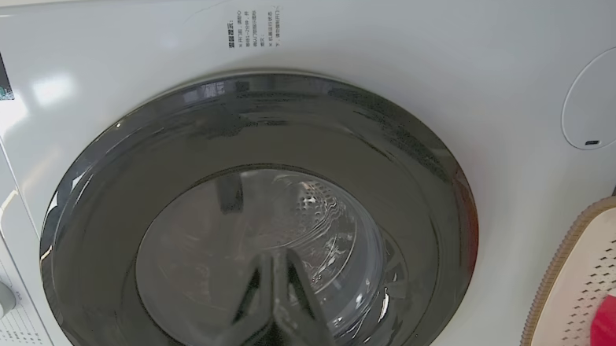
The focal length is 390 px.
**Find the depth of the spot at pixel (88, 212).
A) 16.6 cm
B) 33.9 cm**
B) 33.9 cm

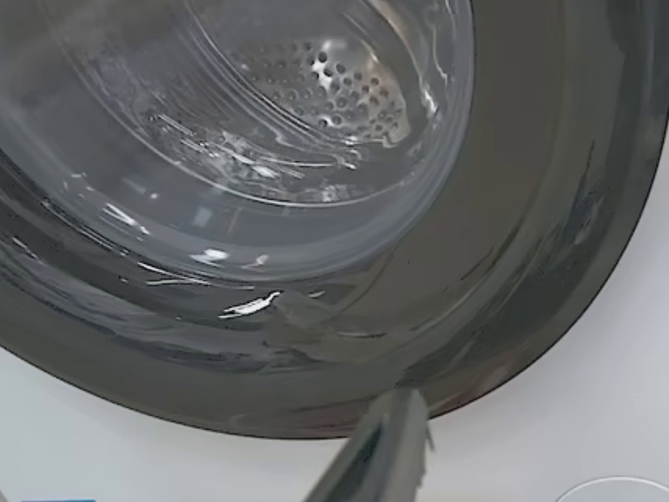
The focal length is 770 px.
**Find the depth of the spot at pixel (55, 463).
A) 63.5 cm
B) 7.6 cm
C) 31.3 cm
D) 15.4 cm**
A) 63.5 cm

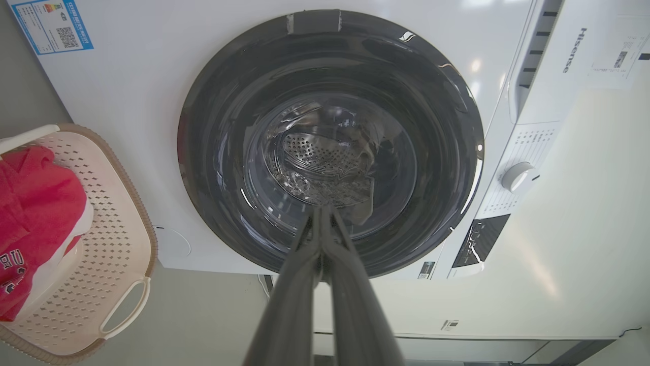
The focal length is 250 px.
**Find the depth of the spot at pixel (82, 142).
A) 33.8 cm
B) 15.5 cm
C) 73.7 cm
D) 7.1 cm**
A) 33.8 cm

